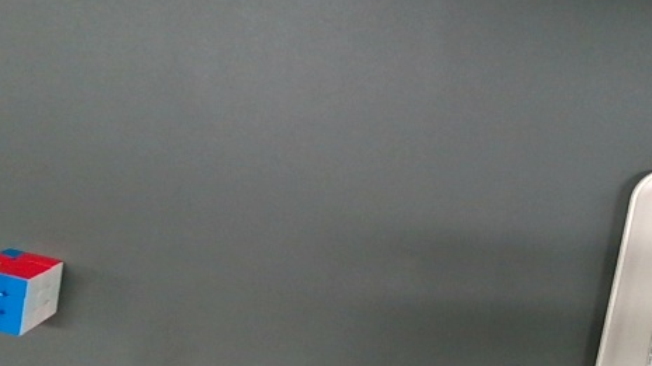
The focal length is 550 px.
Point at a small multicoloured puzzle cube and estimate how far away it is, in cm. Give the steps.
Pixel: (9, 290)
Edges: (1, 333), (18, 251)
Size in the image = √((18 − 1)² + (333 − 251)²) = 84 px
True size ≈ 7.8 cm
Distance = focal length × true size / size in the image = 550 × 7.8 / 84 = 51.1 cm
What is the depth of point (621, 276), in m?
0.53
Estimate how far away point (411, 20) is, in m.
0.49
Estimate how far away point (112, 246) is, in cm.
53.0
